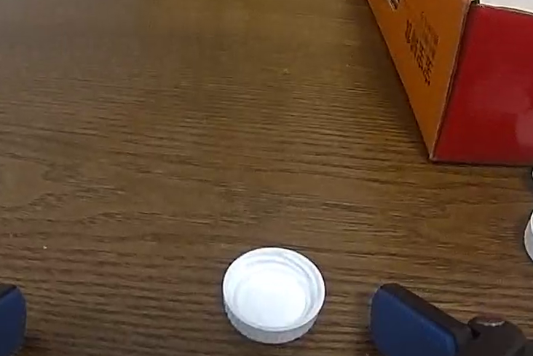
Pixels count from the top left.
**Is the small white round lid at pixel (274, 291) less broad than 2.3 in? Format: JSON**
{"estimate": true}

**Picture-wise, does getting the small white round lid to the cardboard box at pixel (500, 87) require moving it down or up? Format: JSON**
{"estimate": "up"}

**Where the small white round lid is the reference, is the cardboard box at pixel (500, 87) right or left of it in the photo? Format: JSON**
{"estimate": "right"}

